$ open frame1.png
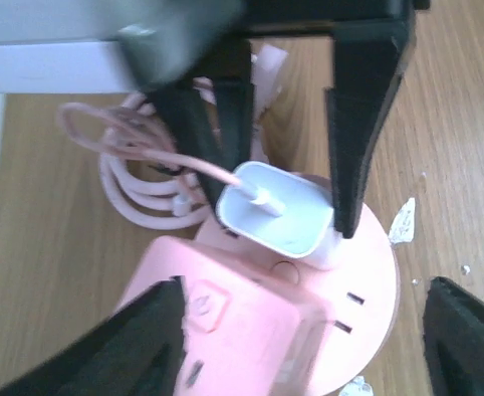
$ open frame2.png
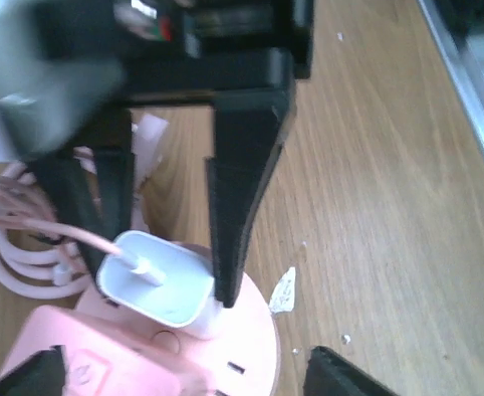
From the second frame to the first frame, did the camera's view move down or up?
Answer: down
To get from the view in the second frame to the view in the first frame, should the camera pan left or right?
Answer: left
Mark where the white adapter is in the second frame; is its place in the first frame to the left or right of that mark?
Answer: right
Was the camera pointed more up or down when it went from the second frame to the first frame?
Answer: down
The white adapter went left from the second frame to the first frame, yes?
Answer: no
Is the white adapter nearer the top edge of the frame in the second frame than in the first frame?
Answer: no
